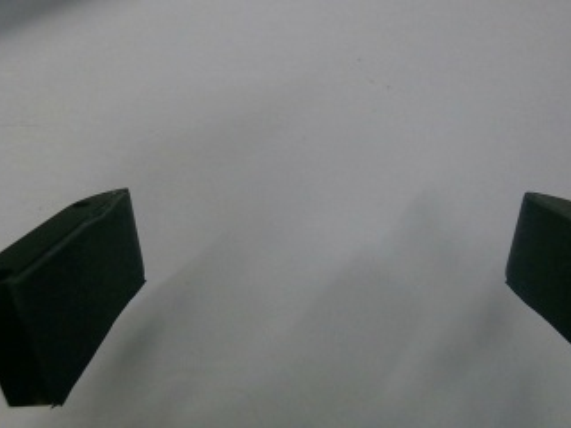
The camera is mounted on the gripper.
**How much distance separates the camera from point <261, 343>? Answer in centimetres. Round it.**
About 11 centimetres.

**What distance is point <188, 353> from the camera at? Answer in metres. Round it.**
About 0.11 metres.

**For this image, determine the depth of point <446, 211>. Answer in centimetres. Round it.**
About 13 centimetres.

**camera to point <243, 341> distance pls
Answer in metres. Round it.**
About 0.11 metres.

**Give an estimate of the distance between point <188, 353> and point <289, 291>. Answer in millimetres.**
About 33 millimetres.

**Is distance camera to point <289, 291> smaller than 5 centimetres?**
No.

